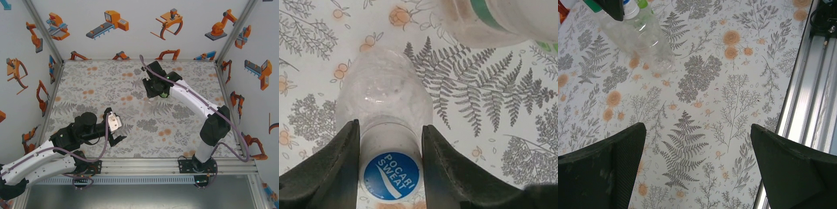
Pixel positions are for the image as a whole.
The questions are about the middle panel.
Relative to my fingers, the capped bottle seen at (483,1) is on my right.
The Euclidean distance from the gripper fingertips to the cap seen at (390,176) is 2.4cm.
